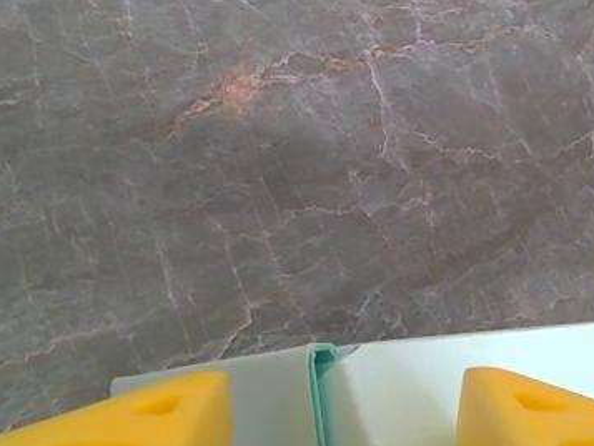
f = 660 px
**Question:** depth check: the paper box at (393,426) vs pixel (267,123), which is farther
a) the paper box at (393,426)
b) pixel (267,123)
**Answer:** b)

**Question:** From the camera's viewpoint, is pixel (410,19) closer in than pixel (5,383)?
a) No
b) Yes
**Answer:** a)

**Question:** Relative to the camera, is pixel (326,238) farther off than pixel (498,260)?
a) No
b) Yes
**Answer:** a)

